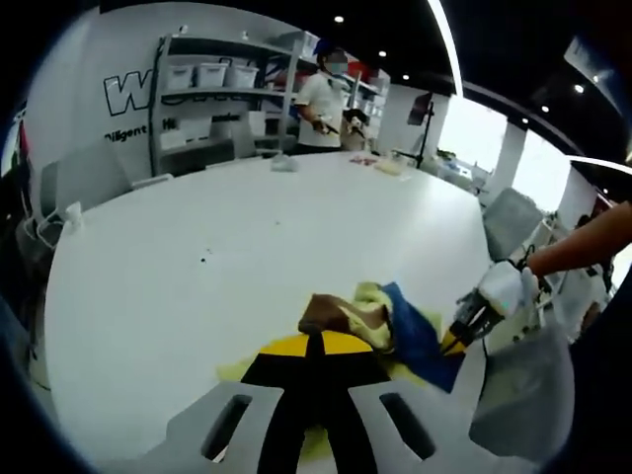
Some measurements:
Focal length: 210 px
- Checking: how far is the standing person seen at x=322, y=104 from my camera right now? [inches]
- Around 55.6in.
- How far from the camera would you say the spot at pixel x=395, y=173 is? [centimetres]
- Maybe 130.5cm.
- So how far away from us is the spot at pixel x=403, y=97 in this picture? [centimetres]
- 423.5cm or so.
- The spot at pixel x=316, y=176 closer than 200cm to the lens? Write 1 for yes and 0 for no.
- 1
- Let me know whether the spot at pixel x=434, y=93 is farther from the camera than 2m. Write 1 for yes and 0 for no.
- 1
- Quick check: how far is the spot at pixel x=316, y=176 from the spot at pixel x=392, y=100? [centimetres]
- Just about 511.4cm.
